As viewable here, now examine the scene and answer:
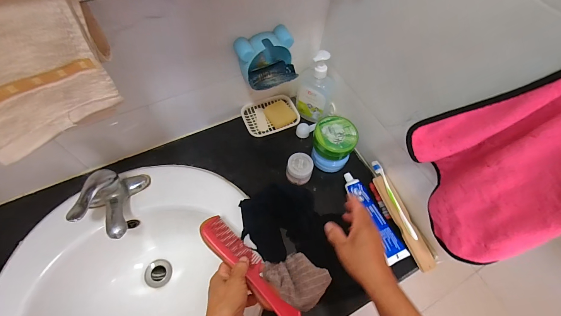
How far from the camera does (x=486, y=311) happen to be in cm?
129.4

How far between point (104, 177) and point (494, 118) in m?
0.635

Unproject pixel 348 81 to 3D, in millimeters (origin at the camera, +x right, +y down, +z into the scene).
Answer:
(155, -172, 618)

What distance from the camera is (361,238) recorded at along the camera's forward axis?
0.395 metres

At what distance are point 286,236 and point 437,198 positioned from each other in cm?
29.6

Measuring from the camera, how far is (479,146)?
384mm

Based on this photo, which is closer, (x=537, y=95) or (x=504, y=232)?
(x=537, y=95)

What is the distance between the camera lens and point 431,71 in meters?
0.428

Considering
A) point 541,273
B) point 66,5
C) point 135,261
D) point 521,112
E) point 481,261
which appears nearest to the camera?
point 66,5

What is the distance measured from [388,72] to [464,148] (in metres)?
0.205

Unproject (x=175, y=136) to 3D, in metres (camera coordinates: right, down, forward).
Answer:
(-0.257, -0.054, 0.671)

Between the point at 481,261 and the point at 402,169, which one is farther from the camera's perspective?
the point at 402,169

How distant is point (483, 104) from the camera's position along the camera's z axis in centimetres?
32.9

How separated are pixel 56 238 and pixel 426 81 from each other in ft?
2.438

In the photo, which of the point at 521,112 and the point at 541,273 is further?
the point at 541,273

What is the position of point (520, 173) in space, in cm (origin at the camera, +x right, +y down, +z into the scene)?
(28.6, 1.9, 32.6)

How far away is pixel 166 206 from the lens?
0.617m

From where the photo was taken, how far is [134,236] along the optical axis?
627 millimetres

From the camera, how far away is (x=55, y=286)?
523 mm

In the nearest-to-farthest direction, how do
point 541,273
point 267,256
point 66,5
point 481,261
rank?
point 66,5
point 481,261
point 267,256
point 541,273

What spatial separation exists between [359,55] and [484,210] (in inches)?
13.94

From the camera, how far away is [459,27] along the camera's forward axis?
0.364 m

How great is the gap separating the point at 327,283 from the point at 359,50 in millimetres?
452
